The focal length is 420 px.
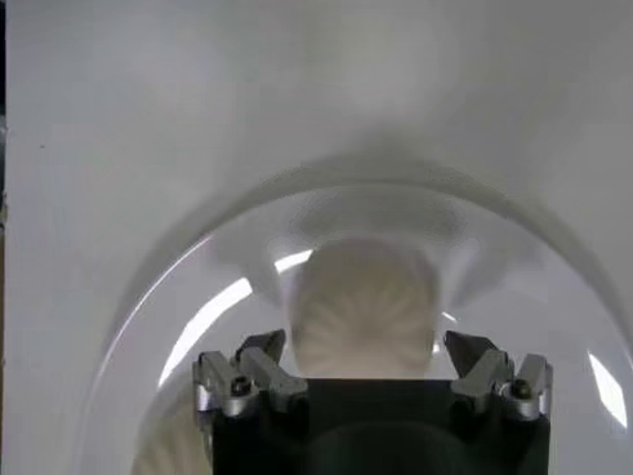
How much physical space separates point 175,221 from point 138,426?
120 mm

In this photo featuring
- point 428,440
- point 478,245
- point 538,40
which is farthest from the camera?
point 538,40

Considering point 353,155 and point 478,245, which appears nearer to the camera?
point 478,245

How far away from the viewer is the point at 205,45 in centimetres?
26.1

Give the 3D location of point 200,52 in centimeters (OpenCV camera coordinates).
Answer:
(-7.0, -11.2, 26.1)

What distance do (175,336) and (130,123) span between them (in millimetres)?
131

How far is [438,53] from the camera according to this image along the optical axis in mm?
252

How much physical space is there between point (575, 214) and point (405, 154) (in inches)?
4.36

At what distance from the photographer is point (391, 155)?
0.831 feet

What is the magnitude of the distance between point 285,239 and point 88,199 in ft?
0.414

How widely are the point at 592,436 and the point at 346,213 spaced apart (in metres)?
0.194

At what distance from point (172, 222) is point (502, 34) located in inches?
9.12

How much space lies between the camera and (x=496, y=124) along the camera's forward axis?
0.250 m

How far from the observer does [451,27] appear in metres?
0.252

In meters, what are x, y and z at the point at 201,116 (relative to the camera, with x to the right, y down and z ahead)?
(-0.069, -0.073, 0.261)

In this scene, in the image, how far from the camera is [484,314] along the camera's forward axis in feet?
0.783

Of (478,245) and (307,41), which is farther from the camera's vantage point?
(307,41)

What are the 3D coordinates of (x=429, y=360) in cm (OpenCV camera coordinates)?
(6.7, 7.3, 24.4)

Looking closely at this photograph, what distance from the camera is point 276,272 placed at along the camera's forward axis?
0.799 ft

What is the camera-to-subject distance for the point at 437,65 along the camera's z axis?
0.252m

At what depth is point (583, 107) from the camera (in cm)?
24.7

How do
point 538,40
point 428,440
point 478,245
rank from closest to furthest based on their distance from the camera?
point 428,440, point 478,245, point 538,40
